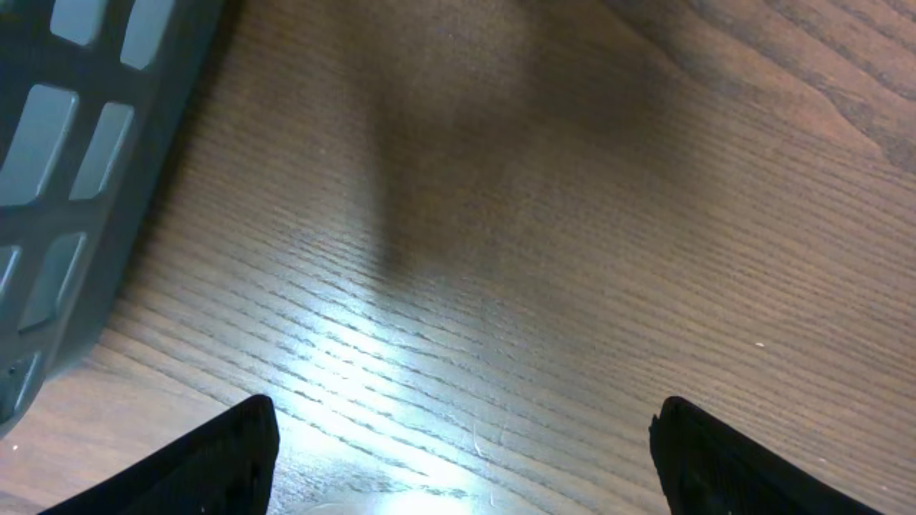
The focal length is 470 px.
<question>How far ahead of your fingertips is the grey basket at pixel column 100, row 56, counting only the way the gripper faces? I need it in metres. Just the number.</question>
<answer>0.052</answer>
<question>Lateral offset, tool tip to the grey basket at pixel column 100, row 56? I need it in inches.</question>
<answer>3.4 left</answer>
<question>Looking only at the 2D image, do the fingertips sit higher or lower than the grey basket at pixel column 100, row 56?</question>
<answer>lower</answer>
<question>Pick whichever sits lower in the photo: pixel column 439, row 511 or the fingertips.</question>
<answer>pixel column 439, row 511</answer>
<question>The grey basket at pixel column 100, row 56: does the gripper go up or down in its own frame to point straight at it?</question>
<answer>up</answer>
